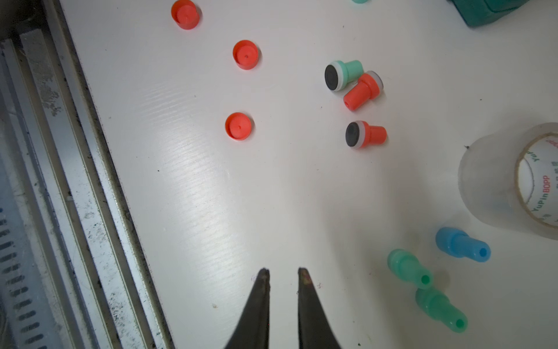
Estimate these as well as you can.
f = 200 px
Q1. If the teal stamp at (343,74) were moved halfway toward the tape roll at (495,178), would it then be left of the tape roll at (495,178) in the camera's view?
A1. yes

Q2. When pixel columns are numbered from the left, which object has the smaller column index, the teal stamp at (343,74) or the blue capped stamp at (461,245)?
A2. the teal stamp

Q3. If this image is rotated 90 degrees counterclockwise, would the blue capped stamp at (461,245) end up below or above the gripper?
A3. above

